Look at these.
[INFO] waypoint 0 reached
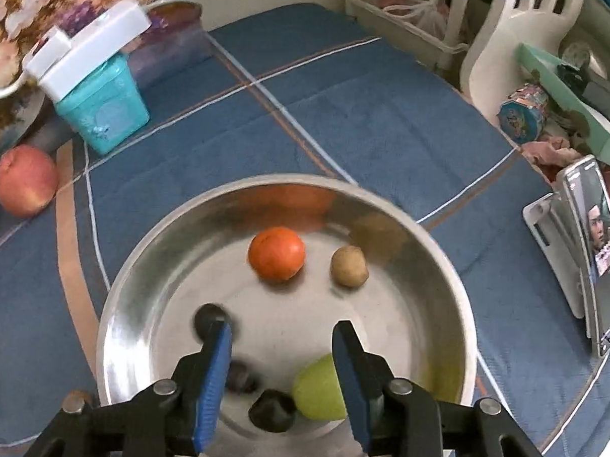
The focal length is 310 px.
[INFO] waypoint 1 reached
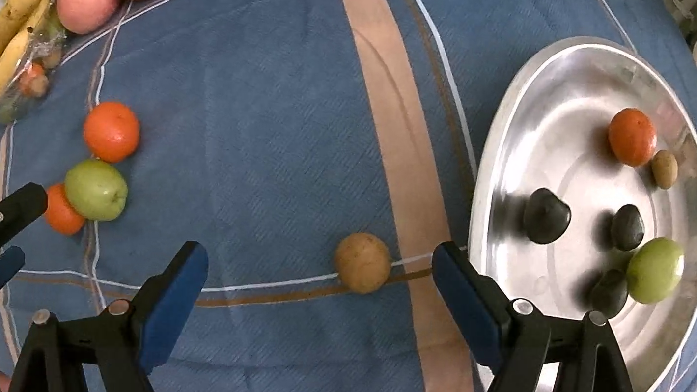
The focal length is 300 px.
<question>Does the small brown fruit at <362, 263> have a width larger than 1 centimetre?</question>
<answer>Yes.</answer>
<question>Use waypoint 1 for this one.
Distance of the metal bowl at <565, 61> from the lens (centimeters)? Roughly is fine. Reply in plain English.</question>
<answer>Depth: 11 centimetres.</answer>
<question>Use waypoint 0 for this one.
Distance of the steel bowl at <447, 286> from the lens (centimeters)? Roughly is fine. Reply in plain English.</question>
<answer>The depth is 17 centimetres.</answer>
